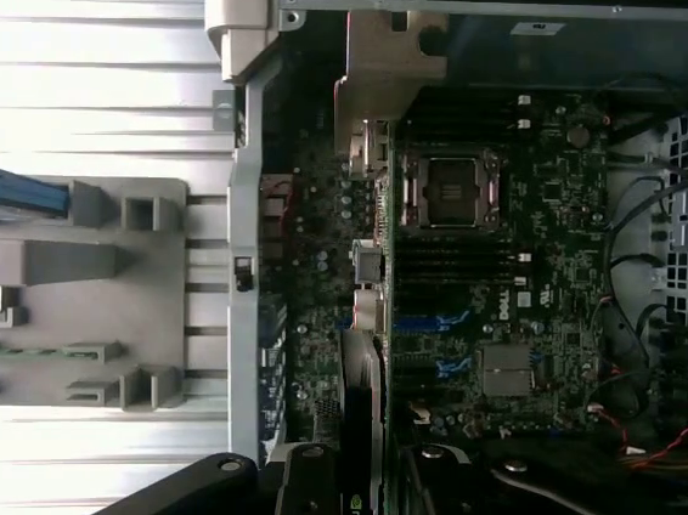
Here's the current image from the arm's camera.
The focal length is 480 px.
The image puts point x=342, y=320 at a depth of 420 millimetres.
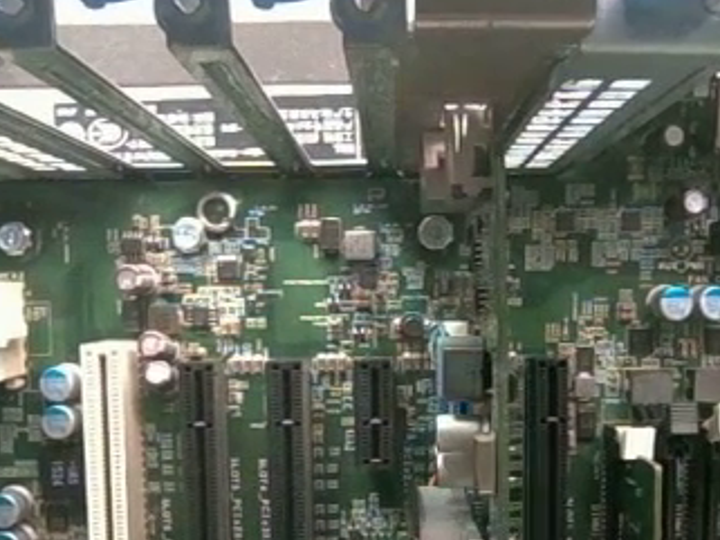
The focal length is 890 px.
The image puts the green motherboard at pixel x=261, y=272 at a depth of 214 millimetres.
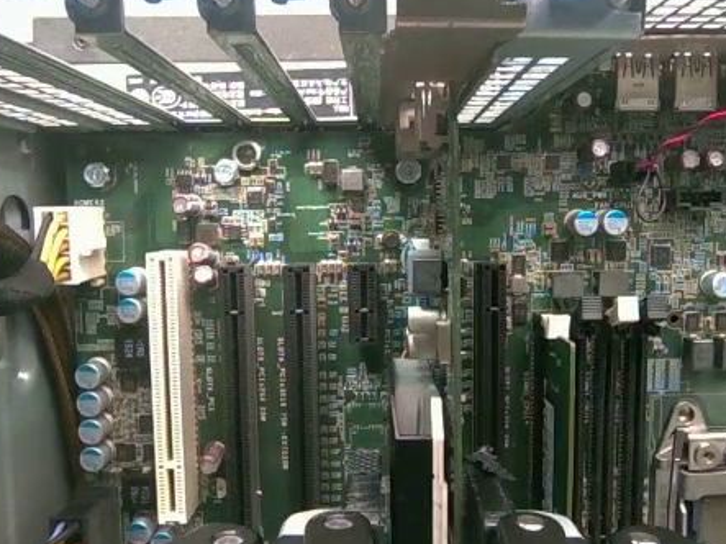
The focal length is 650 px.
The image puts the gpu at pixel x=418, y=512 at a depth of 138 millimetres.
